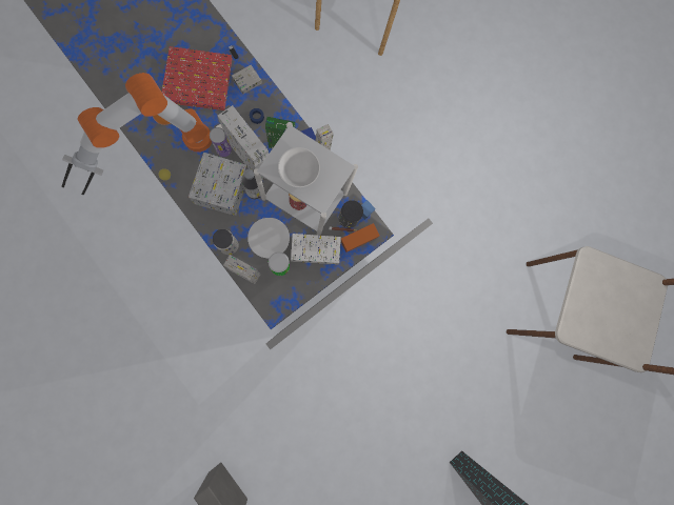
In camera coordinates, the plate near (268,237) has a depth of one hundred fifty centimetres.
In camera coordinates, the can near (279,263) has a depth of one hundred thirty-seven centimetres.
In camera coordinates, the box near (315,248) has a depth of one hundred forty-seven centimetres.
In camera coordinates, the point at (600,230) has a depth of two hundred thirty-seven centimetres.
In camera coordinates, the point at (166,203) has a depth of two hundred seventeen centimetres.
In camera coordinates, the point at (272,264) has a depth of one hundred thirty-seven centimetres.
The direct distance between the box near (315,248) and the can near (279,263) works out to sixteen centimetres.
